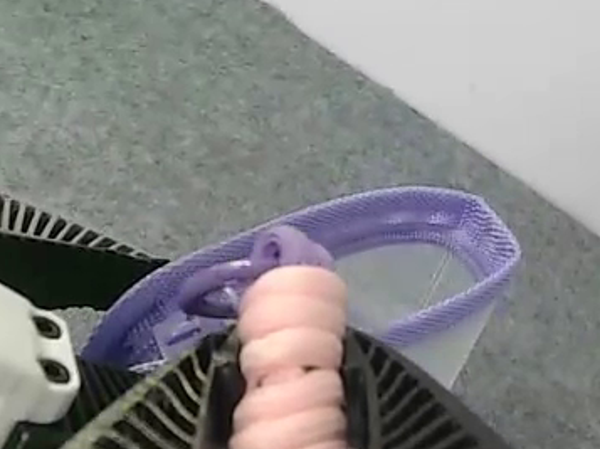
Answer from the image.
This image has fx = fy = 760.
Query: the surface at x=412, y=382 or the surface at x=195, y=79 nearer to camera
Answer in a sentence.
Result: From the camera's viewpoint, the closer of the surface at x=412, y=382 and the surface at x=195, y=79 is the surface at x=412, y=382.
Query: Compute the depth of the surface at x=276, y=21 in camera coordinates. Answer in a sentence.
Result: The image puts the surface at x=276, y=21 at a depth of 55.5 cm.
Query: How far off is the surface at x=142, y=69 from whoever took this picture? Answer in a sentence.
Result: In this image, the depth of the surface at x=142, y=69 is roughly 49.5 cm.
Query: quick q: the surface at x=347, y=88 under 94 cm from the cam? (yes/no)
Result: Yes.
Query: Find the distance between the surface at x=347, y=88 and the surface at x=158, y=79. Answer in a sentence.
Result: Measured point to point, the surface at x=347, y=88 and the surface at x=158, y=79 are 12.9 cm apart.
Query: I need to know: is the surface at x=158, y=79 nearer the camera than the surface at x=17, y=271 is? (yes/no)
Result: No.
